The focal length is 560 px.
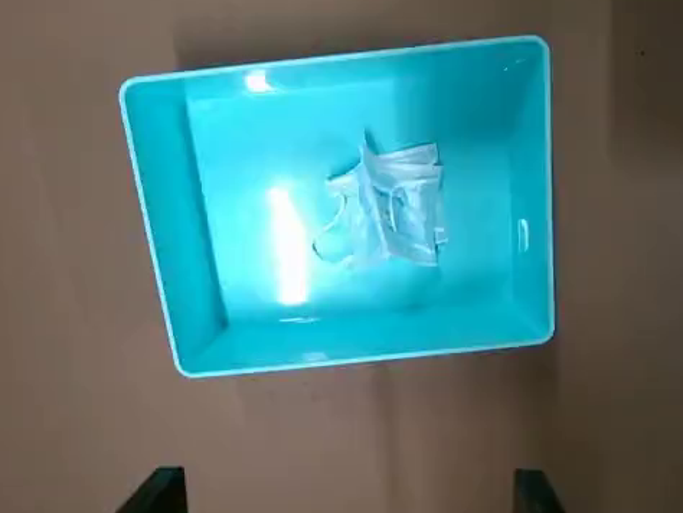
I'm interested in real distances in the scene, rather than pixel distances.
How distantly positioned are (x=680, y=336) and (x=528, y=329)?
0.199m

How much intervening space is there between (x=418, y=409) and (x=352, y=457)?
0.091 meters

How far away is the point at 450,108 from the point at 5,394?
542 millimetres

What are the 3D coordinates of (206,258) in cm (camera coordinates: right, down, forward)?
(-13.0, 0.3, 55.7)

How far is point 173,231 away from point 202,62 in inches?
6.17

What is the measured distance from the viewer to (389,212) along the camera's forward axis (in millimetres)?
533

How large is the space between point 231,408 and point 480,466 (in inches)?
10.90

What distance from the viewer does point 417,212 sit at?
1.748 feet

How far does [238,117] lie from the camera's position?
0.534 meters

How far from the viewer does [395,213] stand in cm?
53.3

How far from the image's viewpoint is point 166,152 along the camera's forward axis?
500mm

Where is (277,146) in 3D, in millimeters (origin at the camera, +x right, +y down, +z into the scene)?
(-59, -102, 538)

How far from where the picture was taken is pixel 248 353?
0.517 m

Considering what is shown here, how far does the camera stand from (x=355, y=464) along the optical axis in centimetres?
59.6

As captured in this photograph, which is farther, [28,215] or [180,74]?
[28,215]

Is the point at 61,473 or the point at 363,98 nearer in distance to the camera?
the point at 363,98

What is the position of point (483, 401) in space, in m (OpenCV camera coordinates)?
(0.150, 0.153, 0.574)

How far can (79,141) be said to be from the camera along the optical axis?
1.798 feet

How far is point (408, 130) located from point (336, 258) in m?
0.140

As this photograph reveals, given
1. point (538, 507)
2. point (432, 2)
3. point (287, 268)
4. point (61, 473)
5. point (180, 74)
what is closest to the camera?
point (538, 507)

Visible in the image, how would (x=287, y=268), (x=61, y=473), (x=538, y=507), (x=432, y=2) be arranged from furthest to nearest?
(x=61, y=473) → (x=287, y=268) → (x=432, y=2) → (x=538, y=507)

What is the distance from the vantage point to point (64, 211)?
0.562m
